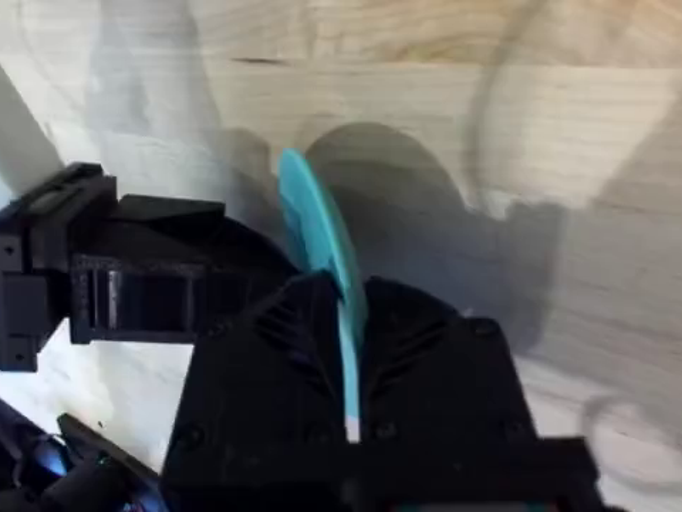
Operator: How far into the scene is the spot at pixel (652, 238), counting from the camera? Use millimeters.
Robot: 174 millimeters
Operator: I'd like the distance from the camera to the spot at pixel (316, 46). Use millimeters.
Robot: 219 millimeters
Operator: Range to the spot at pixel (507, 282)? Use millimeters.
Robot: 211 millimeters
Operator: The spot at pixel (638, 447) and the spot at pixel (316, 46): distance? Use millimeters.
Robot: 211 millimeters
Operator: How do the spot at pixel (638, 447) and the spot at pixel (603, 171) compare, which is closer to the camera?
Robot: the spot at pixel (603, 171)
Operator: Which has the larger depth value, the spot at pixel (550, 86) or the spot at pixel (49, 185)?
Robot: the spot at pixel (49, 185)
